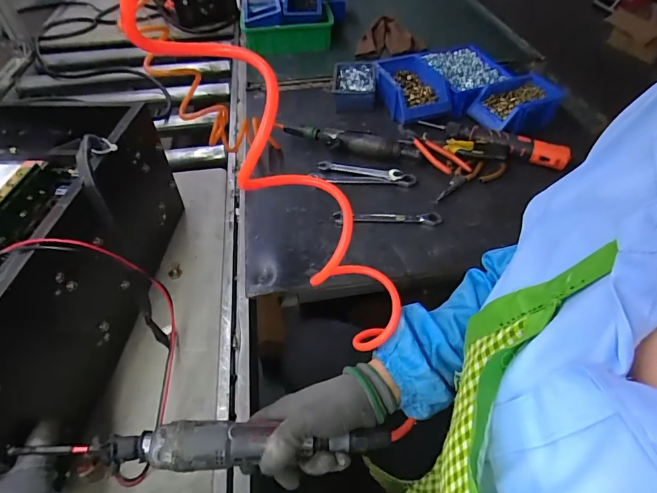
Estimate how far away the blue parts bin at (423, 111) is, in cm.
88.1
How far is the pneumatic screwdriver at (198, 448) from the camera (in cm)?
37.0
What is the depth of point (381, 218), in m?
0.660
